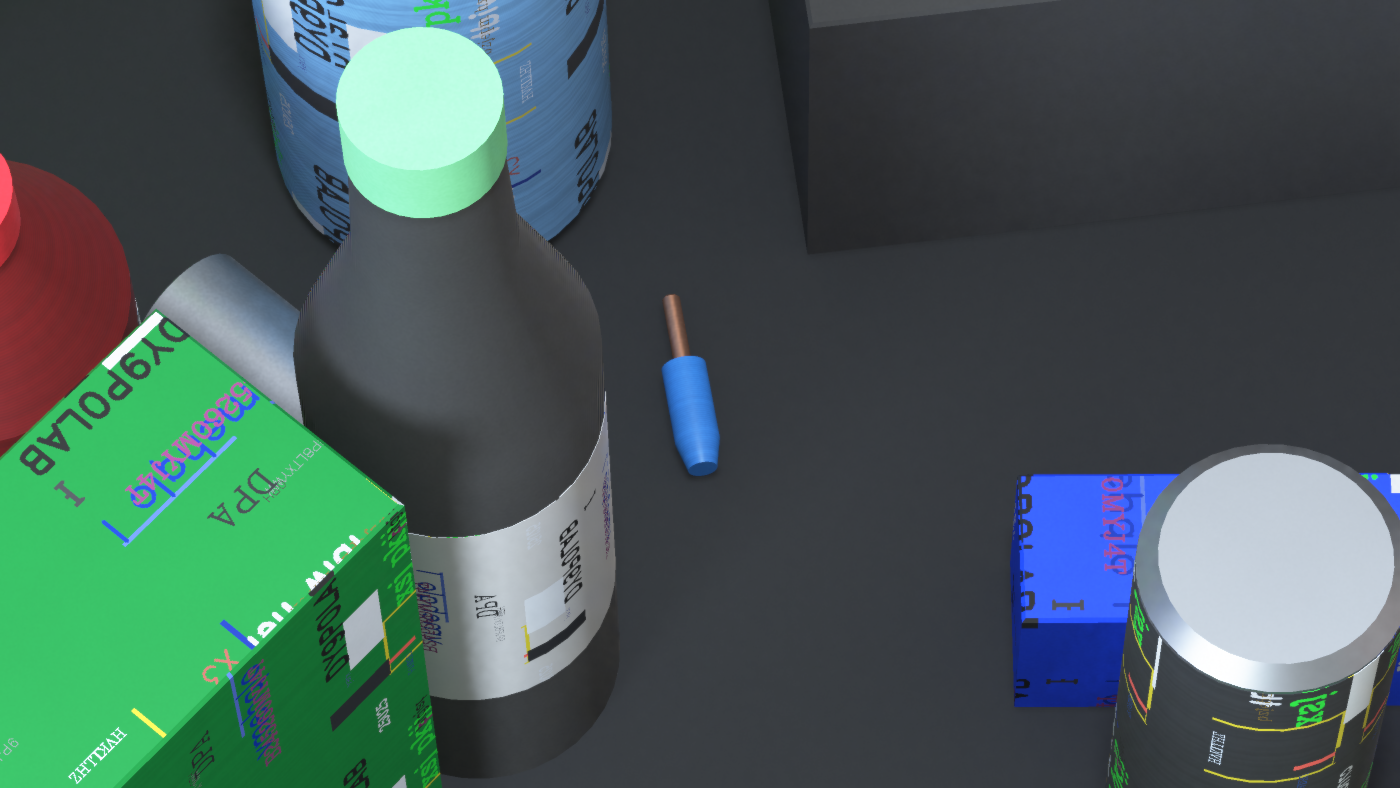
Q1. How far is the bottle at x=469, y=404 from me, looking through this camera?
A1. 103.5 centimeters

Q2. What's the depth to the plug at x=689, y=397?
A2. 120.1 centimeters

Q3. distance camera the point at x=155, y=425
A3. 102.9 centimeters

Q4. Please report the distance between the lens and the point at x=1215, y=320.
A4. 122.0 centimeters

